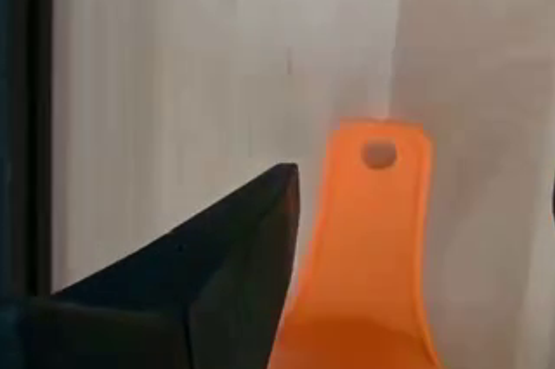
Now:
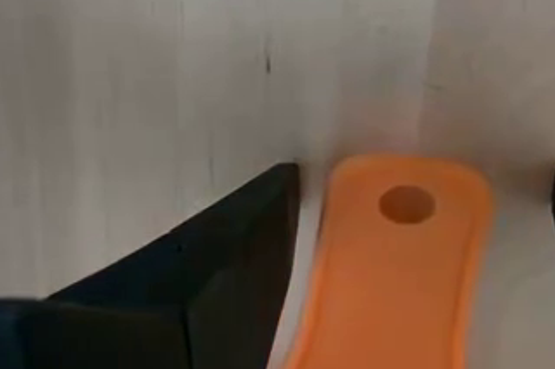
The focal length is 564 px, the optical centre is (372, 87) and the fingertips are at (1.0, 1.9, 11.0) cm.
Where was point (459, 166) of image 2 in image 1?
[414, 127]
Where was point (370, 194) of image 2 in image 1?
[354, 147]
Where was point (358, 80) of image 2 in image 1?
[348, 77]
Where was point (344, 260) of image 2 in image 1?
[337, 198]
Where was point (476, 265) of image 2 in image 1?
[425, 202]
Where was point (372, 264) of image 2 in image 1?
[357, 196]
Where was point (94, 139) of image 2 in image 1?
[174, 118]
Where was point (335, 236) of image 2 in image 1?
[331, 179]
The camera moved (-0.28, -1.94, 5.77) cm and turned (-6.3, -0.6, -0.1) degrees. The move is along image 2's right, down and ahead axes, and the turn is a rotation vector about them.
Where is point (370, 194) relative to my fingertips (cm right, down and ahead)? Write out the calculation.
Match in image 1: (354, 147)
Lens distortion: small
Corrected for the turn = (354, 147) rotated by (6.3, 0.6, 0.1) degrees = (360, 85)
Parallax in y = 85 - 194 = -109 px
Pixels from centre = 85 - 87 = -2 px
Depth = (focal length * move down - pixels from centre * move ahead) / parallax = (564 * (-1.94) - (-2) * 5.77) / (-109) = (-1094.16 - (-11.54)) / (-109) = -1082.62 / (-109) = 9.9 cm
Right of the camera = (x - centre x) * depth / focal length = (370 - 372) * 9.9 / 564 = 0.0 cm
Down from the camera = (y - centre y) * depth / focal length = (194 - 87) * 9.9 / 564 = 1.9 cm
Offset = (right, down, depth) - fingertips = (0.0, 1.9, 9.9) - (1.0, 1.9, 11.0) = (-1.0, 0.0, -1.1) cm
Between the fingers? yes
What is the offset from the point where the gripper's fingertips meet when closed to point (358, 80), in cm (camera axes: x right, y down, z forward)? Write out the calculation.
Match in image 1: (348, 77)
Lens distortion: small
Corrected for the turn = (348, 77) rotated by (6.3, 0.6, 0.1) degrees = (354, 15)
Parallax in y = 15 - 80 = -65 px
Pixels from centre = 15 - 87 = -72 px
Depth = (focal length * move down - pixels from centre * move ahead) / parallax = (564 * (-1.94) - (-72) * 5.77) / (-65) = (-1094.16 - (-415.44)) / (-65) = -678.72 / (-65) = 10.4 cm
Right of the camera = (x - centre x) * depth / focal length = (358 - 372) * 10.4 / 564 = -0.3 cm
Down from the camera = (y - centre y) * depth / focal length = (80 - 87) * 10.4 / 564 = -0.1 cm
Offset = (right, down, depth) - fingertips = (-0.3, -0.1, 10.4) - (1.0, 1.9, 11.0) = (-1.3, -2.0, -0.6) cm
Between the fingers? no
